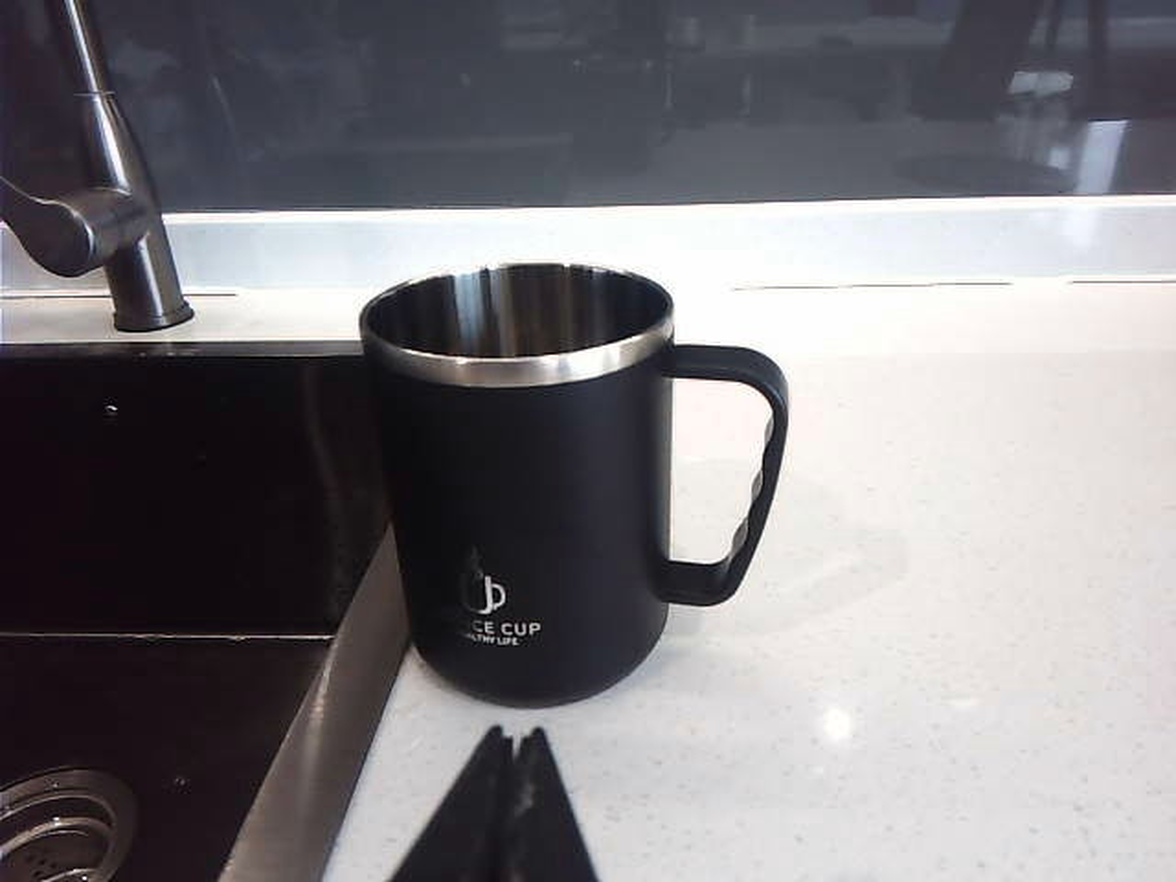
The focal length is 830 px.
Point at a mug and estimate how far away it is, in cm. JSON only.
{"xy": [524, 486], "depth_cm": 20.2}
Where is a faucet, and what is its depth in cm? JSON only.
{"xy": [111, 204], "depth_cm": 49.7}
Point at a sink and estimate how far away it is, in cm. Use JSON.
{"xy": [175, 533], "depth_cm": 53.0}
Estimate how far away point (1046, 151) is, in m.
0.57
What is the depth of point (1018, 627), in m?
0.27
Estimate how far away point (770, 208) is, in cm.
57.2
